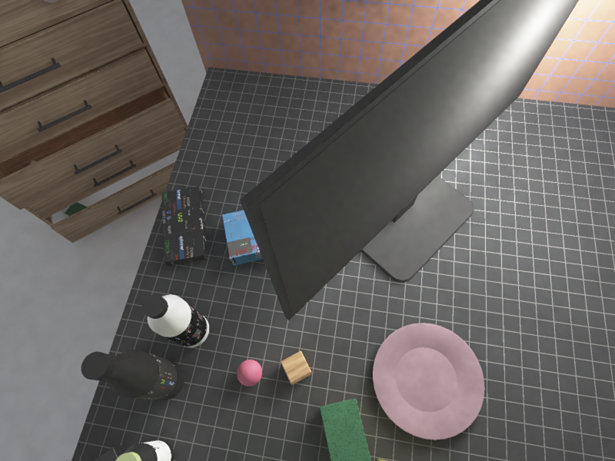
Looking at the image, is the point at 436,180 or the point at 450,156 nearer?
the point at 450,156

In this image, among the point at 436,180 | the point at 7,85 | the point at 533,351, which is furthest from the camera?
the point at 7,85

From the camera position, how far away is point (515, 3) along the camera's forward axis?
0.39 m

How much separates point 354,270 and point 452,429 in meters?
0.29

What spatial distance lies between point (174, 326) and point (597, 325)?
26.66 inches

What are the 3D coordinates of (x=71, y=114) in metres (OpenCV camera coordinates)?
(-0.704, -0.345, 1.218)

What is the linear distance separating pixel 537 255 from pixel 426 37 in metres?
0.46

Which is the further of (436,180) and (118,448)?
(436,180)

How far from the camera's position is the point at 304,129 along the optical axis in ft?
2.84

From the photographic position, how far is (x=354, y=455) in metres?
0.58

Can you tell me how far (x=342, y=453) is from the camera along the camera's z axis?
23.07 inches

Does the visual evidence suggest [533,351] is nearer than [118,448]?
No

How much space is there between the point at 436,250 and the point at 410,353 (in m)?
0.19

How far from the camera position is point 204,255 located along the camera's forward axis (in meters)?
0.73

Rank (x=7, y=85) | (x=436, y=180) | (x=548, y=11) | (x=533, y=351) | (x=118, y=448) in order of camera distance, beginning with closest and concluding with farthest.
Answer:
1. (x=548, y=11)
2. (x=118, y=448)
3. (x=533, y=351)
4. (x=436, y=180)
5. (x=7, y=85)

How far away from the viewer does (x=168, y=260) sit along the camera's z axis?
2.399ft

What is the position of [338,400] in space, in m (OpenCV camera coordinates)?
(0.049, 0.269, 0.647)

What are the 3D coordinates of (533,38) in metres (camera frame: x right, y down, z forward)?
(0.298, -0.253, 0.540)

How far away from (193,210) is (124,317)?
223mm

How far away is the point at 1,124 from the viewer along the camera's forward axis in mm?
1159

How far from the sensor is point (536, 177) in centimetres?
79.9

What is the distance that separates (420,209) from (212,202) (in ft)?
1.31

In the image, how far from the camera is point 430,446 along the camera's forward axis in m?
0.62
